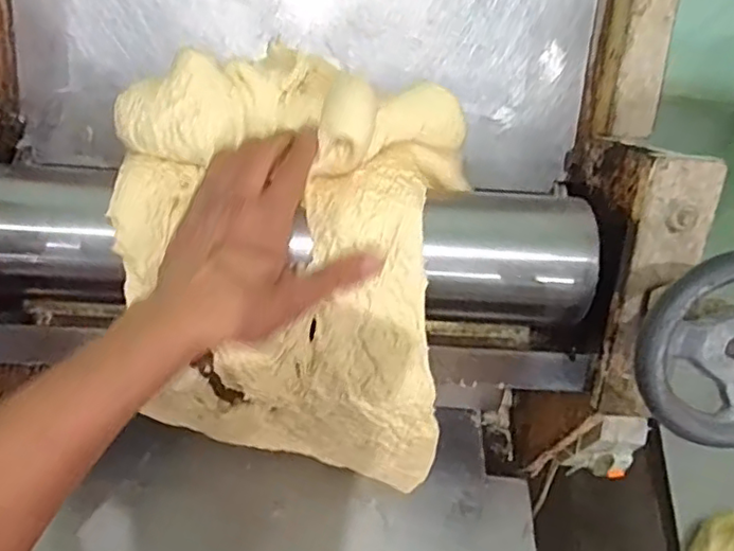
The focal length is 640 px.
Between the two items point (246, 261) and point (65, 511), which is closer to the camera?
point (246, 261)

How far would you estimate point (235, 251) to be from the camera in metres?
0.410

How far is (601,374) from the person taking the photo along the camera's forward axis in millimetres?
507

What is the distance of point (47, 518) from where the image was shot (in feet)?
1.107

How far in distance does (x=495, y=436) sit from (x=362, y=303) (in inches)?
13.95

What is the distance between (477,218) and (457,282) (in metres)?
0.056

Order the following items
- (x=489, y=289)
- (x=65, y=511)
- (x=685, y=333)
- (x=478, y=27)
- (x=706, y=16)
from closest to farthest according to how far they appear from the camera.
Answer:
(x=685, y=333) → (x=489, y=289) → (x=478, y=27) → (x=65, y=511) → (x=706, y=16)

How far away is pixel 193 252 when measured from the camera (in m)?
0.412

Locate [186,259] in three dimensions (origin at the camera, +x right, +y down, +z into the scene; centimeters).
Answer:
(-11.8, -1.1, 41.3)

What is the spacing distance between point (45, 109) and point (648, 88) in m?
0.529

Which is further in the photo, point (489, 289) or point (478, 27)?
point (478, 27)

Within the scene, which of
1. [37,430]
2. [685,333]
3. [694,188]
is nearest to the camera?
[37,430]

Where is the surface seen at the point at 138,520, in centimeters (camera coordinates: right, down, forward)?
(-25.0, 26.8, 68.4)

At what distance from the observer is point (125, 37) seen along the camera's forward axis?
568 millimetres

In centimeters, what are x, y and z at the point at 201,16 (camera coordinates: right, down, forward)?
(-14.9, -23.3, 56.6)

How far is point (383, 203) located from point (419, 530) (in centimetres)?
38.9

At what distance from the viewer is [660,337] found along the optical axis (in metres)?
0.381

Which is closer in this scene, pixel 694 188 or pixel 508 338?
pixel 694 188

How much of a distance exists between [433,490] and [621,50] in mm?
477

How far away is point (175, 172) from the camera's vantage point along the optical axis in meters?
0.492

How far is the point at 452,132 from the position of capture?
547mm

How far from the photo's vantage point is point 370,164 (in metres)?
0.526

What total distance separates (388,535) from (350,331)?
30.7 centimetres
